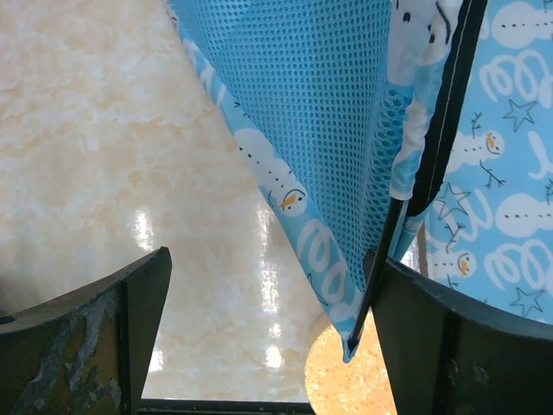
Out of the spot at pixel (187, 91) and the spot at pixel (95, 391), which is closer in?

The spot at pixel (95, 391)

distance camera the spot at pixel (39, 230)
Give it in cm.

32.9 cm

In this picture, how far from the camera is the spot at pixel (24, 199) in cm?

33.1 cm

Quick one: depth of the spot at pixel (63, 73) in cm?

32.4 cm

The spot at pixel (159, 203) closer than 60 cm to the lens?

Yes

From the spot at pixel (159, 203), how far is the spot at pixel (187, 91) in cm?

10.6 cm

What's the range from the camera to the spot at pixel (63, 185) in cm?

32.5 cm

